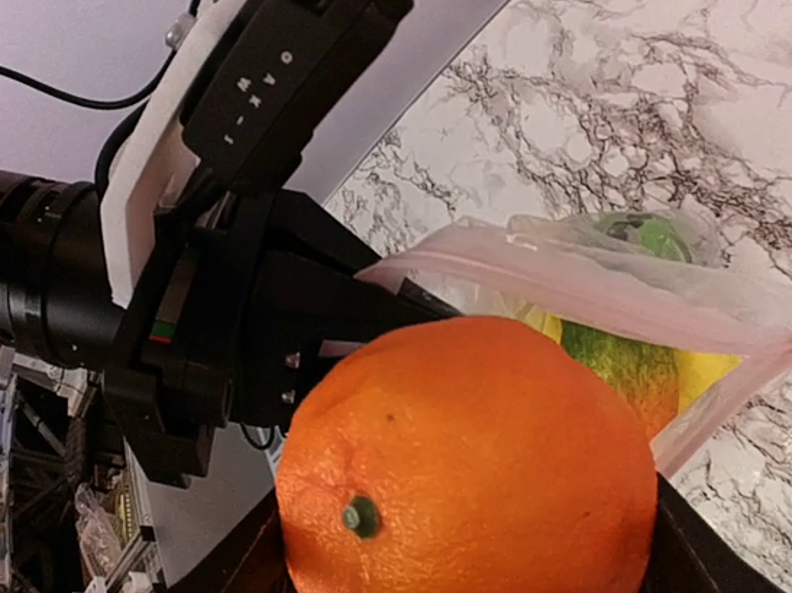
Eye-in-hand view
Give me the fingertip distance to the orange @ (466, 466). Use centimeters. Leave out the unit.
3.5
